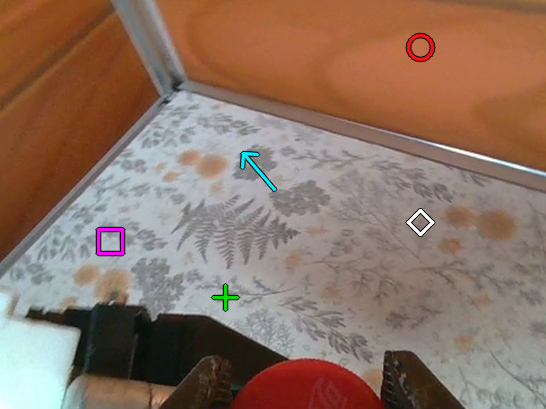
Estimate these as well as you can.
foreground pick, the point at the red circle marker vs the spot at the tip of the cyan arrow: The point at the red circle marker.
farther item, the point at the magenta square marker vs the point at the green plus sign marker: The point at the magenta square marker.
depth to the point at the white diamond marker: 20.9 in.
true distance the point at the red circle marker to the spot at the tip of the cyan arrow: 10.2 in.
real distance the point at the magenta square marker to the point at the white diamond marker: 14.7 in.
